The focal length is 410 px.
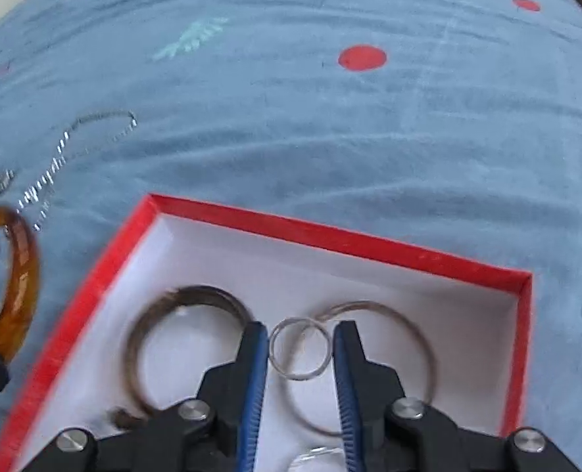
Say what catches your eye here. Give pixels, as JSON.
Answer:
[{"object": "thin silver ring", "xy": [301, 348]}]

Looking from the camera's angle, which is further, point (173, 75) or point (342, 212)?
point (173, 75)

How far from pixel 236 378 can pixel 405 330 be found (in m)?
0.12

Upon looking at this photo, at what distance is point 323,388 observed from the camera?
176 millimetres

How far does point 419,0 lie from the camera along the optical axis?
0.42 m

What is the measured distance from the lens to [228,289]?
0.21 metres

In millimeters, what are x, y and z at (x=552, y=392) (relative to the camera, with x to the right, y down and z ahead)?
(122, 74, 150)

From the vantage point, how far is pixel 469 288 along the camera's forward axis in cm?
17.3

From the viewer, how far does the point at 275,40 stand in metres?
0.38

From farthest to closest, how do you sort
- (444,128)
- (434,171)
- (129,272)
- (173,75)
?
1. (173,75)
2. (444,128)
3. (434,171)
4. (129,272)

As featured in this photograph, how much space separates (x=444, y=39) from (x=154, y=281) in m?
0.35

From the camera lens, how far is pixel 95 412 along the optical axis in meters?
0.18

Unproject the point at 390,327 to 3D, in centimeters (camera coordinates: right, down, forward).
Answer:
(4.8, 4.4, 18.9)

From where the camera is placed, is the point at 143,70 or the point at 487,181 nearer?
the point at 487,181

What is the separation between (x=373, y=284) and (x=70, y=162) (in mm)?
262

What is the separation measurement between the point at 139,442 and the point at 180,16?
51.9 centimetres

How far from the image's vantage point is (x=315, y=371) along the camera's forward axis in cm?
18.2

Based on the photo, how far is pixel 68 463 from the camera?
0.193ft
